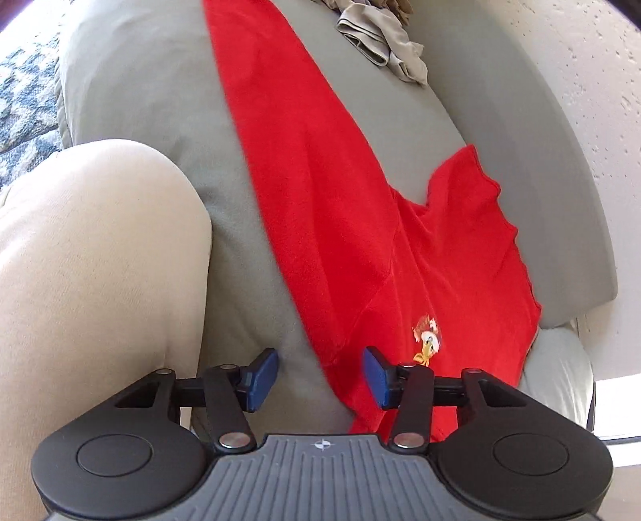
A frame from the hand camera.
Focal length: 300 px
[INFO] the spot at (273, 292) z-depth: 16.1 cm
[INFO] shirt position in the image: (321, 192)
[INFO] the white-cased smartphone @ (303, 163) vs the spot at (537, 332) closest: no white-cased smartphone in this image
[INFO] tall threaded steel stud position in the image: tall threaded steel stud not found
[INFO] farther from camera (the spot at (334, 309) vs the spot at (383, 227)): the spot at (383, 227)
